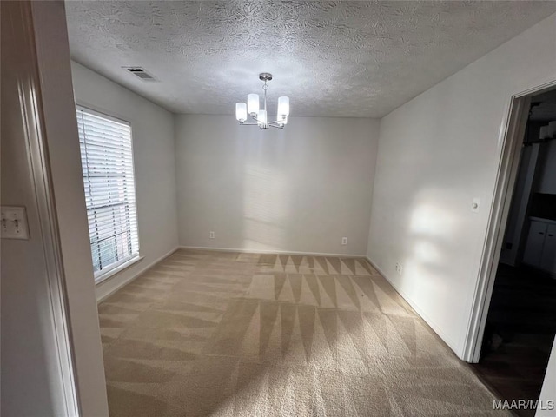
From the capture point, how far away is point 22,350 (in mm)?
874

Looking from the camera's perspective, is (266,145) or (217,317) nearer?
(217,317)

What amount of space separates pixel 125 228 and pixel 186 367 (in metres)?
2.00

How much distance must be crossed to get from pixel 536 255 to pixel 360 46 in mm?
4495

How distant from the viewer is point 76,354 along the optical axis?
2.96 feet

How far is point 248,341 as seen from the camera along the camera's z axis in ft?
6.27

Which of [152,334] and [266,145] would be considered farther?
[266,145]

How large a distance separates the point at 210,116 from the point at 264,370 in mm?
3718

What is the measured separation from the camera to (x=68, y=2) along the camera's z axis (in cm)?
125

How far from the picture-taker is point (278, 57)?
183 cm

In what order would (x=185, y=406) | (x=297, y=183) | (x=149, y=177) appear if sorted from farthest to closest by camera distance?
(x=297, y=183)
(x=149, y=177)
(x=185, y=406)

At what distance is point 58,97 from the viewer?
79 centimetres

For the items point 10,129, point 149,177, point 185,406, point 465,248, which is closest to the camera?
point 10,129

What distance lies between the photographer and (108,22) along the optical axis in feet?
4.73

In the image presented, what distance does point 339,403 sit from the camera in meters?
1.42

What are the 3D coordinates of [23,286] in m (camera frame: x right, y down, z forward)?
(-1.00, 0.31, 0.83)

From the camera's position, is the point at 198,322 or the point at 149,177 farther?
the point at 149,177

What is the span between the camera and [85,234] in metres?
0.92

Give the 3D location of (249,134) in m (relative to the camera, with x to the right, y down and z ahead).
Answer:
(-0.50, -1.32, 3.74)

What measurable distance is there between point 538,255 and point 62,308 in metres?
5.71

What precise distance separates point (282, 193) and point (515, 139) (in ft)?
9.40

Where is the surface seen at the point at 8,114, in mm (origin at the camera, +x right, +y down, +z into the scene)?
(-936, -327, 730)

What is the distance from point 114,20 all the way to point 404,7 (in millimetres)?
1863
